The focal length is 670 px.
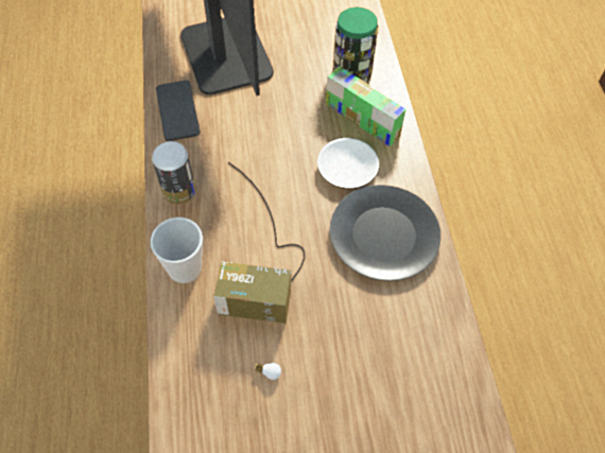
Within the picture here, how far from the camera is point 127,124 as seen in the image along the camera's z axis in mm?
2533

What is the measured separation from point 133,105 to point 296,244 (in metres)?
1.564

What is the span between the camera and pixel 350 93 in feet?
4.396

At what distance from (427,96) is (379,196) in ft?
4.698

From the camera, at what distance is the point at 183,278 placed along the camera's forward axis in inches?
46.87

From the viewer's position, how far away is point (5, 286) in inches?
86.02

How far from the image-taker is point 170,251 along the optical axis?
1.215 meters

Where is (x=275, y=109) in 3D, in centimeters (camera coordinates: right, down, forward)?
(-5.8, -24.9, 142.1)

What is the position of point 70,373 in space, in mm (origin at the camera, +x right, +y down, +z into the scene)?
(-705, 448, 2041)

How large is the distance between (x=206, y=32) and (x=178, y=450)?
0.922 metres

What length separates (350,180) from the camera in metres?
1.325

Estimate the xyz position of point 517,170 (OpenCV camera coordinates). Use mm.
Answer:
(771, -203, 2438)

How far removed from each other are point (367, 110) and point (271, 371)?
0.553 metres

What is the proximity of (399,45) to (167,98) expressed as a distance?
1570mm

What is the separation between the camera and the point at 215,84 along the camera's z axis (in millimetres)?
1444

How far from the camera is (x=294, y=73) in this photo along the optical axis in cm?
147.4

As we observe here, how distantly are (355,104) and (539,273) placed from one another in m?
1.169

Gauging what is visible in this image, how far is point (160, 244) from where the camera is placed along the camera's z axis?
1.176 m
